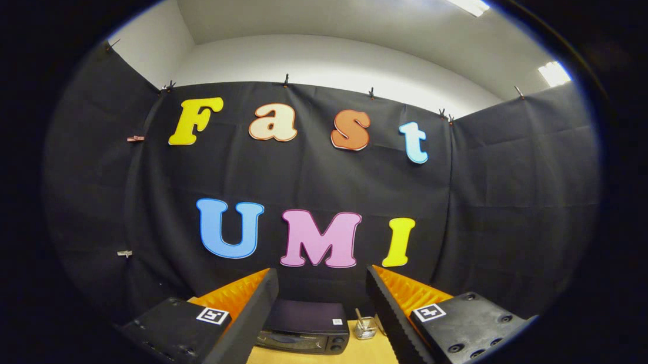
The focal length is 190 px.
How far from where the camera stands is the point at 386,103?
97.2 centimetres

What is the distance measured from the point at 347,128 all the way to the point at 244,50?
1578 mm

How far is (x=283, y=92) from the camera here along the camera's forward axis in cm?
87.6

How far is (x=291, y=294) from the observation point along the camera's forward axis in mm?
721

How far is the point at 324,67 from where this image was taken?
1.352 metres

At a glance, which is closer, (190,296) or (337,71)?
(190,296)

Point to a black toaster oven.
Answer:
(306,329)

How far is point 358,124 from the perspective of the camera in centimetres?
91.1

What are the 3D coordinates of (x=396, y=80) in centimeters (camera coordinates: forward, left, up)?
(143.0, -68.1, 109.7)

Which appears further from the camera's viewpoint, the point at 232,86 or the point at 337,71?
the point at 337,71

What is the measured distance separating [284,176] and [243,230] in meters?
0.332

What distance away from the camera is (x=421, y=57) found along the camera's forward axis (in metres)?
1.557

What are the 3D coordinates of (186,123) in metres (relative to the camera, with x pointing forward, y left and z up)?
(0.744, 0.719, 0.351)

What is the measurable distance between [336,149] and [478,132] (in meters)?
0.904

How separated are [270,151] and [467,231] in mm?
1140

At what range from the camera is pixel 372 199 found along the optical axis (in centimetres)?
86.2

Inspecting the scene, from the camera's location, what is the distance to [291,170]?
32.54 inches
